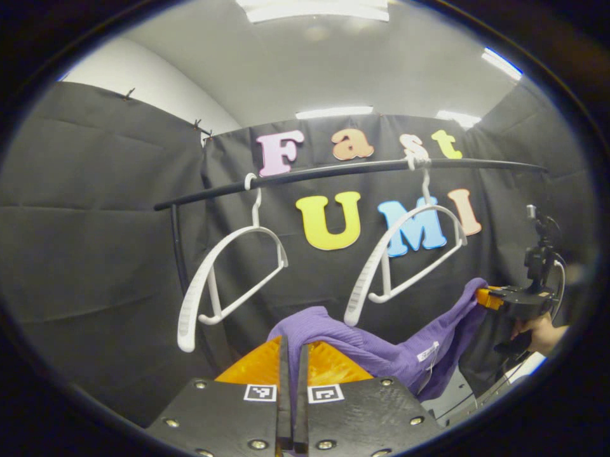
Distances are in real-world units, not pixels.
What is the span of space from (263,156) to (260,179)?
0.86m

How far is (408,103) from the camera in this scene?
222.6 cm

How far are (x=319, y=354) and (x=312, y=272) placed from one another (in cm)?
82.9

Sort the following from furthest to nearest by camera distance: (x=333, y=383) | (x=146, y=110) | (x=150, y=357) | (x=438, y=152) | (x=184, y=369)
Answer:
(x=438, y=152)
(x=146, y=110)
(x=184, y=369)
(x=150, y=357)
(x=333, y=383)

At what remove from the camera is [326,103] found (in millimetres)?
2321

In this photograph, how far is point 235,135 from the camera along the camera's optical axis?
3.631 ft

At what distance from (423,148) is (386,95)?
193.3 centimetres

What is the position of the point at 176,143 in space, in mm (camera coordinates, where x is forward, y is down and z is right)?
(875, -550, -700)

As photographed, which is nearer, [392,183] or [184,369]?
[184,369]

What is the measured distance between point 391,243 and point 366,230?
14.1 cm

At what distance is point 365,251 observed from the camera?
0.93 meters

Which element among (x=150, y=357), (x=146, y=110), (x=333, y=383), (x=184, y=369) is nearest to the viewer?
(x=333, y=383)

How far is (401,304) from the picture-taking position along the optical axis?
0.84 m

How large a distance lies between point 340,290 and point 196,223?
77.7cm

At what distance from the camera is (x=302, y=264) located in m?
0.93

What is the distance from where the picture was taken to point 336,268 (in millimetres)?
916

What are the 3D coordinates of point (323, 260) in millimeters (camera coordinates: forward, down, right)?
(934, 169, 89)

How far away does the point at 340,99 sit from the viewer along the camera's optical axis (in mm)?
2247

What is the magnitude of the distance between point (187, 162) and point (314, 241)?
85.6cm

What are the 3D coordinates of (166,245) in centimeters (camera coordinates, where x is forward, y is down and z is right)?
(71.9, 8.0, -58.9)

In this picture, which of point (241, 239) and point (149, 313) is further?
point (241, 239)

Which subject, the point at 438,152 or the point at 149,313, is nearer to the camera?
the point at 149,313

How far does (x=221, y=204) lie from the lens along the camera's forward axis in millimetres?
973
